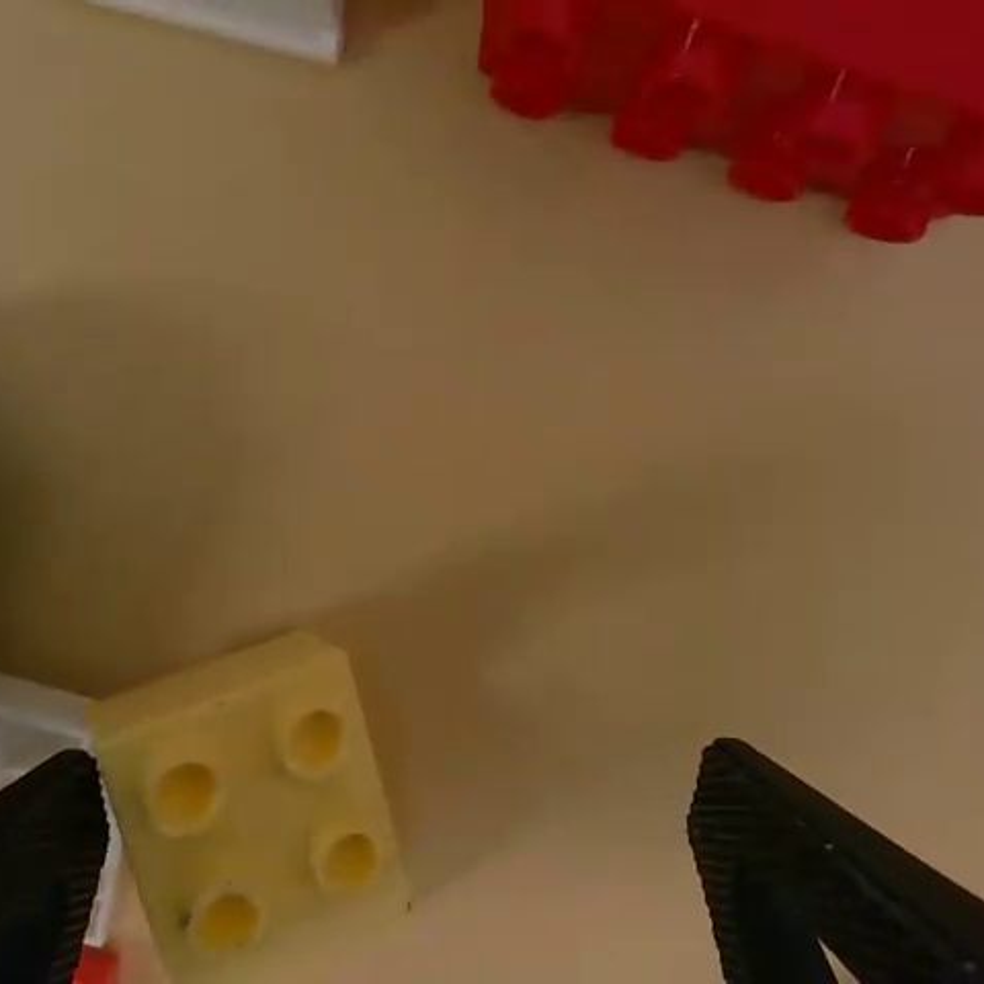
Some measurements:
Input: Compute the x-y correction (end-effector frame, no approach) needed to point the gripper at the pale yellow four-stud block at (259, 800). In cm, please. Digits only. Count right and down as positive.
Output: -1.8, +0.5
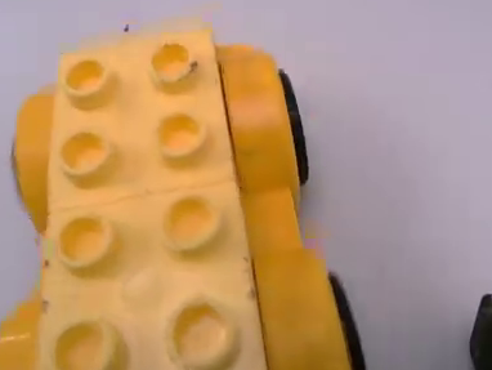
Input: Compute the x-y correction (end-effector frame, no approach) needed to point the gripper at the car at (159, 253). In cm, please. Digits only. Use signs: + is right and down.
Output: -1.0, -2.5
